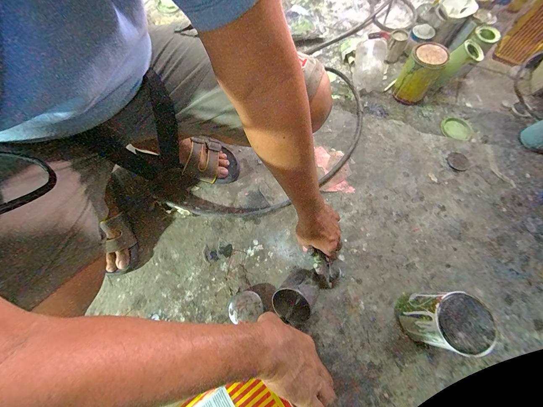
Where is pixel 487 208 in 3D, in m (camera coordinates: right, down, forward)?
(0.567, 0.013, 0.642)

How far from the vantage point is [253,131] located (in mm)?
309

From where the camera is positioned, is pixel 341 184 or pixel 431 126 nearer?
pixel 341 184

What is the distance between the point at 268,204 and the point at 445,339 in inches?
17.22

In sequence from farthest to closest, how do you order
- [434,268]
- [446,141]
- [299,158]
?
[446,141]
[434,268]
[299,158]

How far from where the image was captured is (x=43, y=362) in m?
0.163

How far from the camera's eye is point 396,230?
24.42 inches

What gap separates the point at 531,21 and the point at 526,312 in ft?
2.895

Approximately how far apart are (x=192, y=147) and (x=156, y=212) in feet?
0.620

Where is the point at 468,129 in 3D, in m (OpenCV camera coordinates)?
(0.620, -0.236, 0.773)

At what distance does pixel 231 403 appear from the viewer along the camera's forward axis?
0.323 m

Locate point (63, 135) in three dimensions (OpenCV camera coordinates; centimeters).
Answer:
(-26.6, -8.8, 31.4)

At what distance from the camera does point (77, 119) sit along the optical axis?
29.1 cm

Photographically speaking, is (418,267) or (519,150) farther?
(519,150)

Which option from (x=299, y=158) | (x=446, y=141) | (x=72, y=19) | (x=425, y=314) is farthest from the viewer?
(x=446, y=141)

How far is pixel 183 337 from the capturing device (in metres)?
0.235

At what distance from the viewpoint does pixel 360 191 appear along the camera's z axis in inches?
25.67

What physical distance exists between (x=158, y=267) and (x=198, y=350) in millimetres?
403

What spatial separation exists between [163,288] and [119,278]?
11.0 centimetres

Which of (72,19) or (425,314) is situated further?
(425,314)

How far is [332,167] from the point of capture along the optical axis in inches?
26.21

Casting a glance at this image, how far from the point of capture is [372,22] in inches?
36.29

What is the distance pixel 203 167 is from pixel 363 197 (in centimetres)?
42.5
